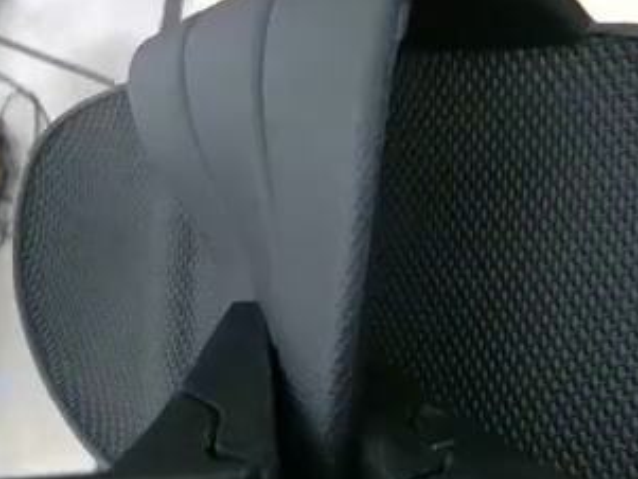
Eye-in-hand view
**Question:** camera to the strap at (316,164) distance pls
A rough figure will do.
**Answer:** 0.09 metres.

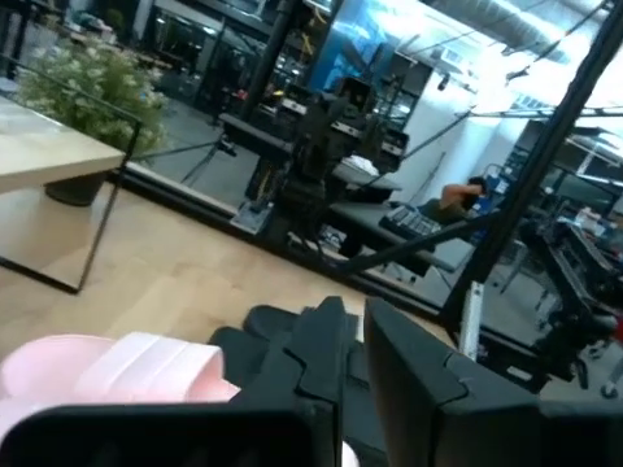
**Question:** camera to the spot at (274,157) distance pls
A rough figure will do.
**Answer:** 1.23 metres.

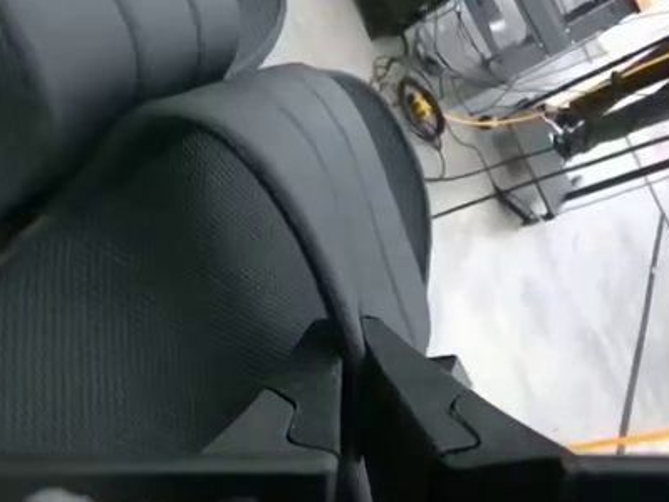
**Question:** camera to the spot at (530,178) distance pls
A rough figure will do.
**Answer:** 2.66 metres.

